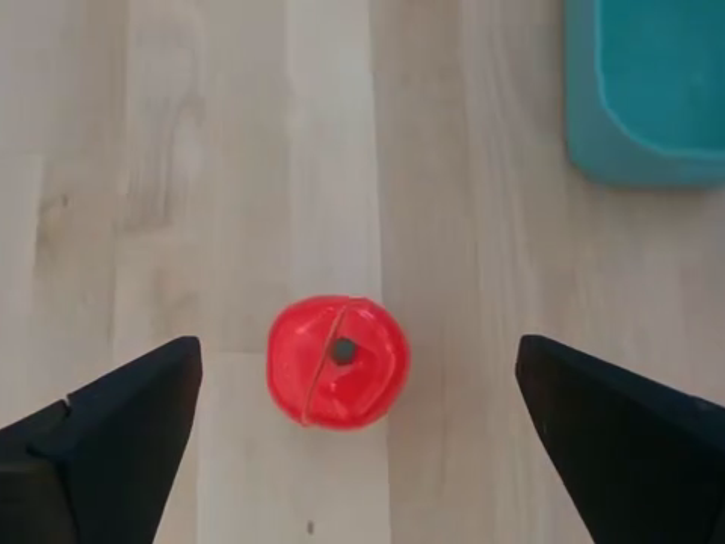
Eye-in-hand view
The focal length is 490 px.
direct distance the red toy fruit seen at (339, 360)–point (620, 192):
15.8cm
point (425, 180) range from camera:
24.5cm
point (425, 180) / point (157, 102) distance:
14.8cm
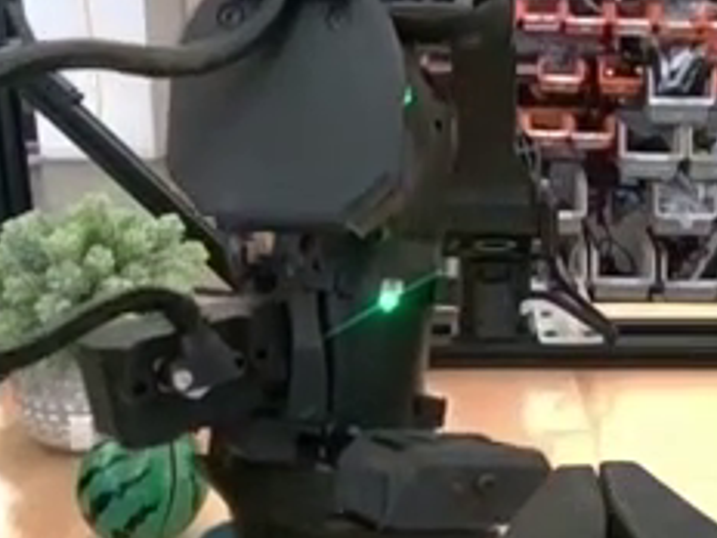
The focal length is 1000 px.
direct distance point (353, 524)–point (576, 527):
22.0cm
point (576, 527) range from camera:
8.2cm
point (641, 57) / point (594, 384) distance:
176.0cm
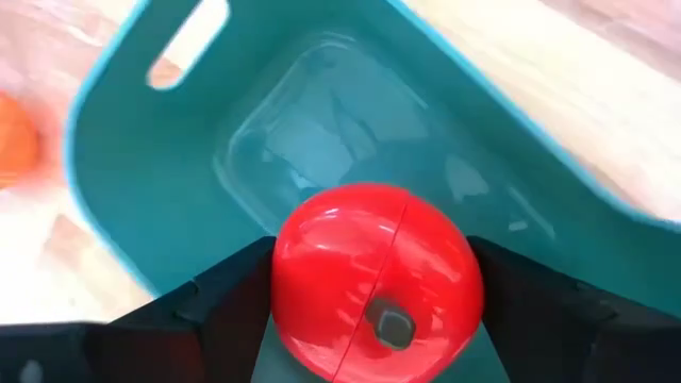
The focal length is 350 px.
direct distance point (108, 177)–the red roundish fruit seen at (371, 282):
8.2cm
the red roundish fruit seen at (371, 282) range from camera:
7.8cm
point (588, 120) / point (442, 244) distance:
8.0cm
